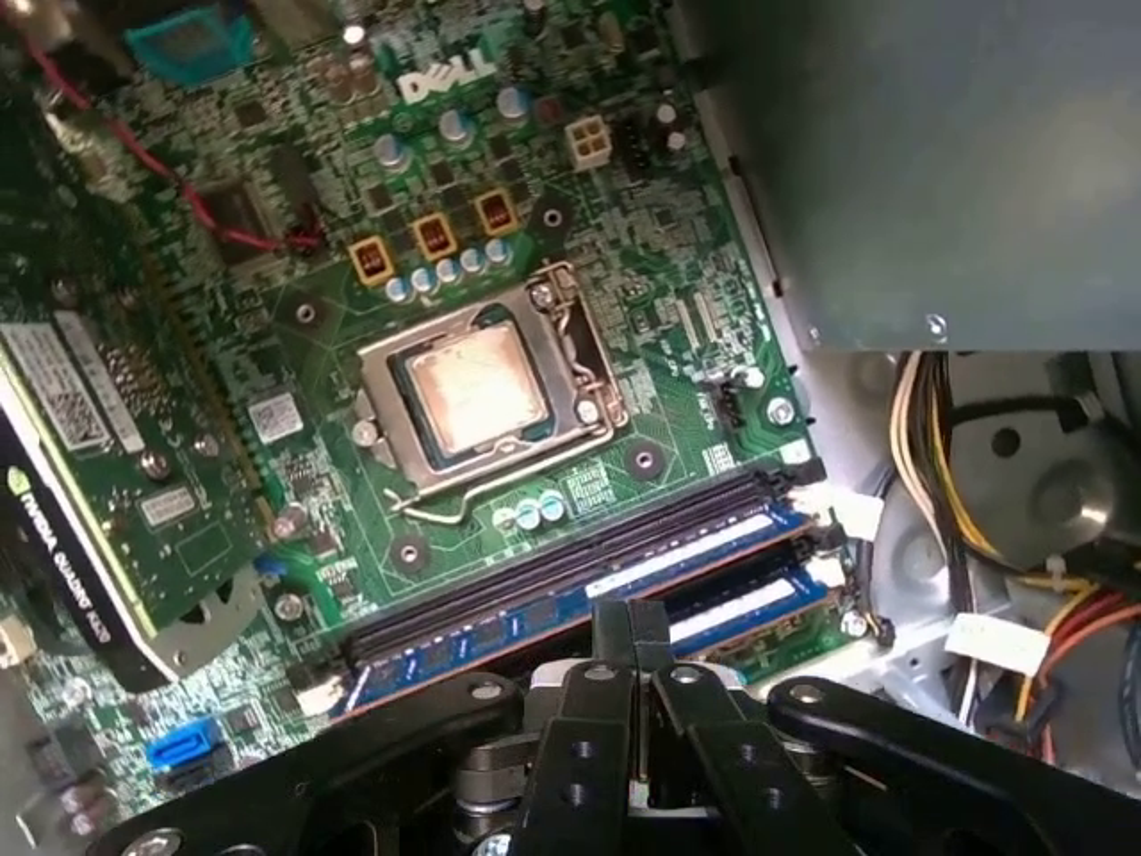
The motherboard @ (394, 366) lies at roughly 20 cm from the camera.
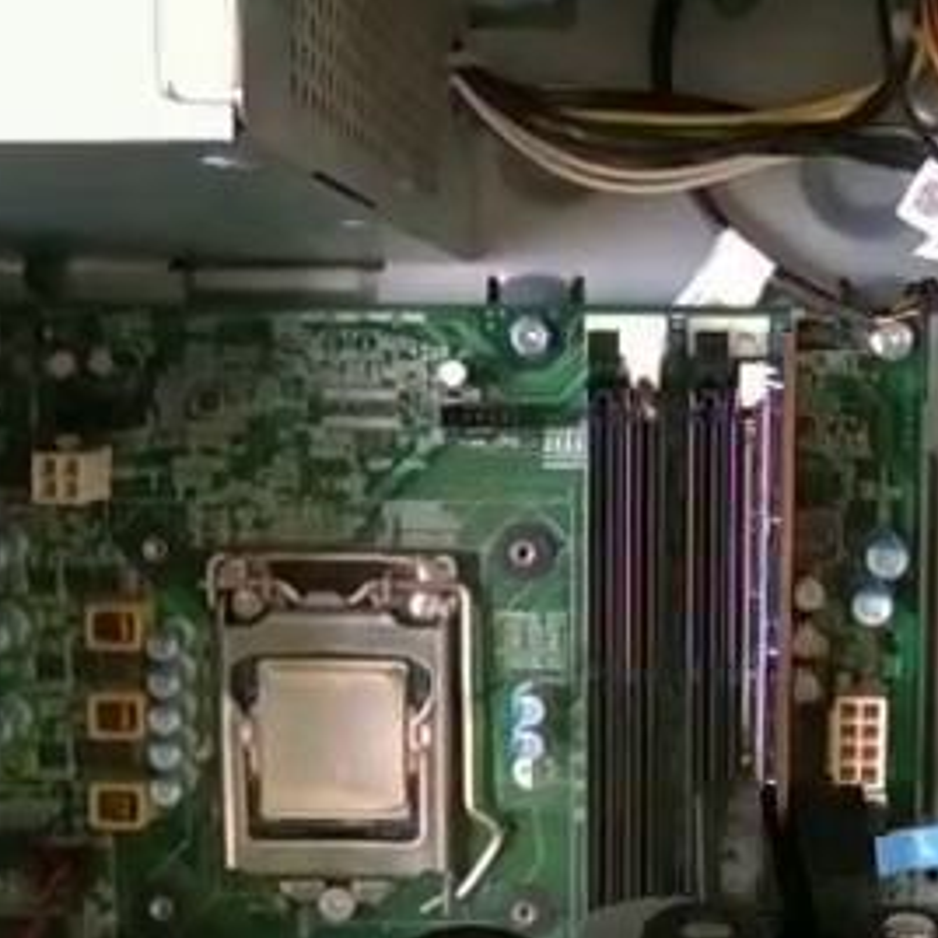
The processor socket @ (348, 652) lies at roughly 28 cm from the camera.
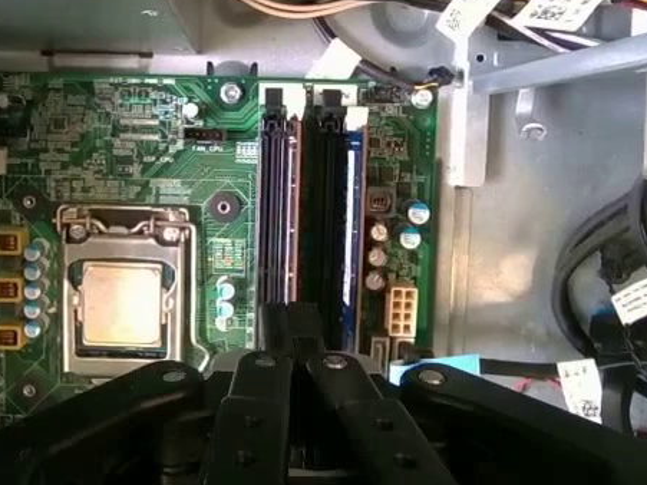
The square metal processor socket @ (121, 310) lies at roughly 22 cm from the camera.
